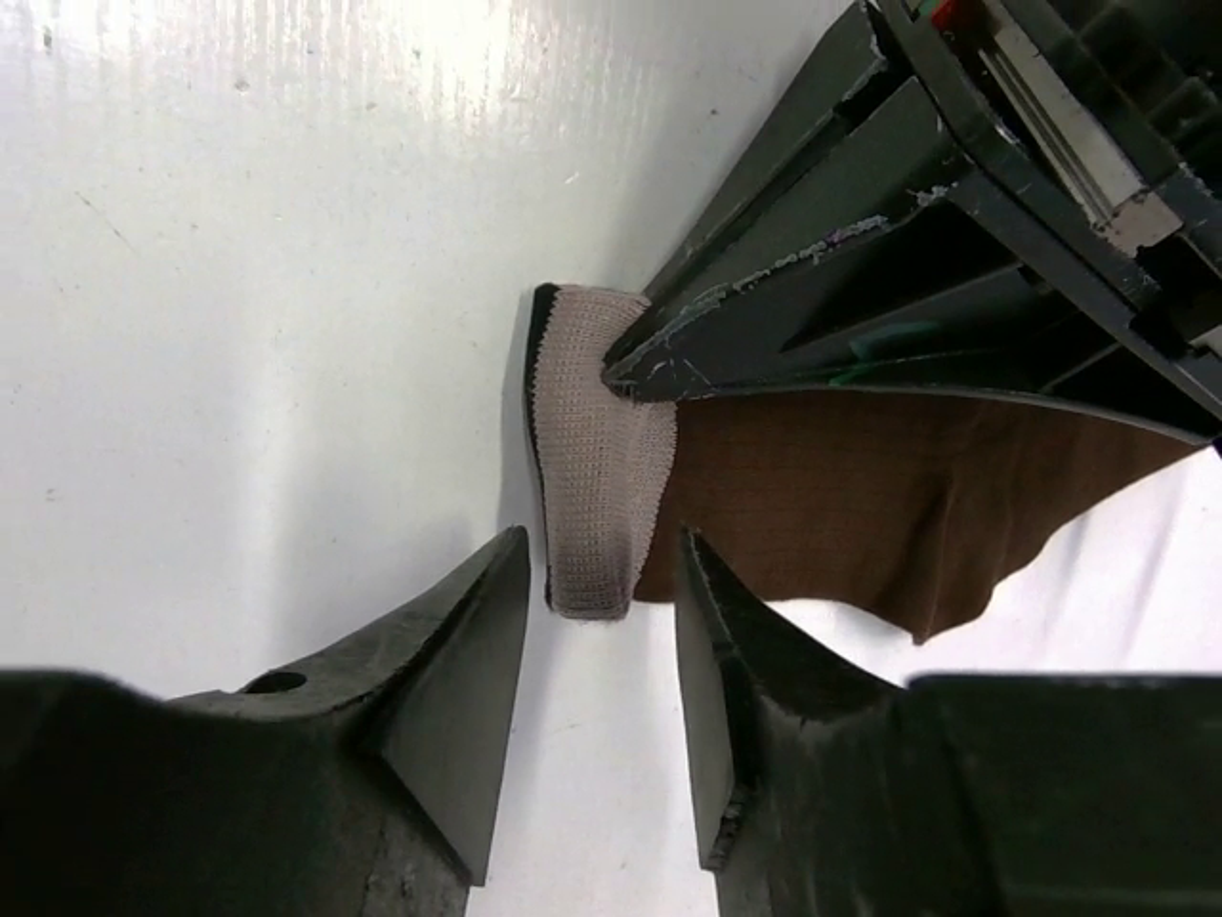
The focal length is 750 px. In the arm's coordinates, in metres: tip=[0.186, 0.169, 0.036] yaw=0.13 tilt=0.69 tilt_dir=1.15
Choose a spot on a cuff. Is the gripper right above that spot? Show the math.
Cuff: at (596, 449)
Spot straight below the gripper: (578, 525)
Gap right in the picture ≈ 0.005 m
Gap up in the picture ≈ 0.015 m
Picture right, in the arm's axes = (cos(yaw), sin(yaw)) = (cos(0.13), sin(0.13)) = (0.992, 0.130)
Picture up, in the arm's axes = (-sin(yaw), cos(yaw)) = (-0.130, 0.992)
Move = gap right * picture right + gap up * picture up = 0.005 * (0.992, 0.130) + 0.015 * (-0.130, 0.992) = (0.003, 0.016) m
New position = tip + move = (0.186, 0.169) + (0.003, 0.016) = (0.189, 0.185) m
Length of the move = sqrt(0.003^2 + 0.016^2) = 0.016 m
Lined up (within 0.02 m)? 0.016 < 0.02, so yes
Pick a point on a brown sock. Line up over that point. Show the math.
Brown sock: at (879, 505)
Spot straight below the gripper: (578, 525)
Gap right in the picture ≈ 0.096 m
Gap up in the picture ≈ -0.017 m (as if seen from straight overhead; perspective puts the point's pixel above the landing spot)
Picture right, in the arm's axes = (cos(yaw), sin(yaw)) = (cos(0.13), sin(0.13)) = (0.992, 0.130)
Picture up, in the arm's axes = (-sin(yaw), cos(yaw)) = (-0.130, 0.992)
Move = gap right * picture right + gap up * picture up = 0.096 * (0.992, 0.130) + (-0.017) * (-0.130, 0.992) = (0.097, -0.004) m
New position = tip + move = (0.186, 0.169) + (0.097, -0.004) = (0.283, 0.165) m
Length of the move = sqrt(0.097^2 + (-0.004)^2) = 0.097 m
Already lined up (within 0.02 m)? 0.097 >= 0.02, so no
